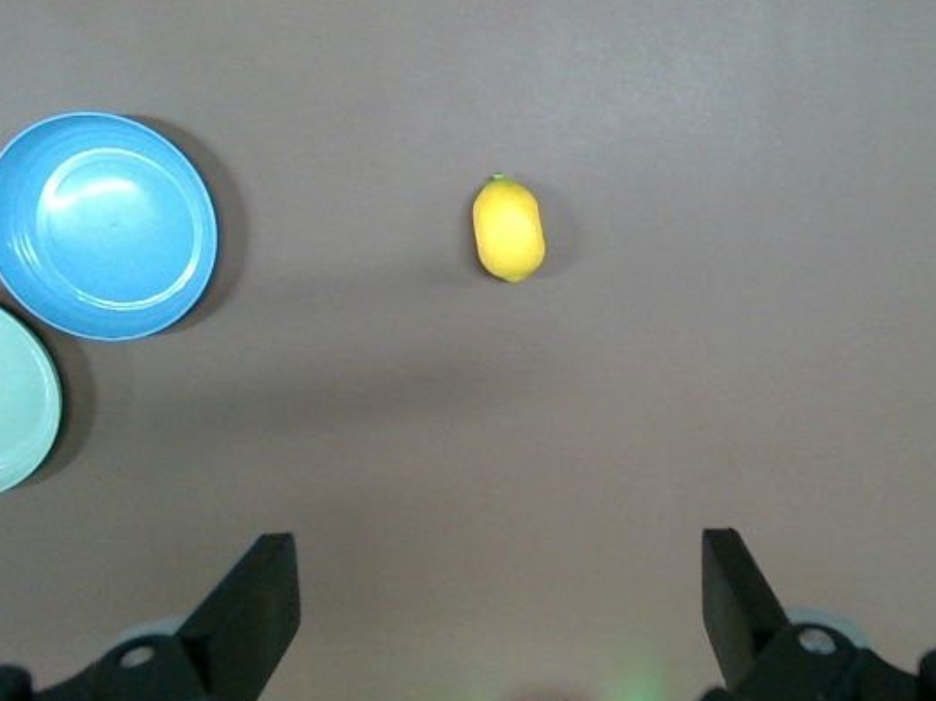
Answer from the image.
- Tell me the distance between the camera and the blue plate.
- In this image, the depth of the blue plate is roughly 60.4 centimetres.
- What width must the gripper clear to close on the lemon?
- Measured across, the lemon comes to 5.6 centimetres.
- Along whichever side is longest, how long is the lemon?
- Tip to tip, the lemon measures about 9.0 centimetres.
- Estimate depth: the lemon.
- The estimated depth of the lemon from the camera is 56.3 centimetres.
- Estimate the true distance between the lemon at (508, 232) and the blue plate at (98, 223).
- The actual distance between the lemon and the blue plate is close to 36.8 centimetres.
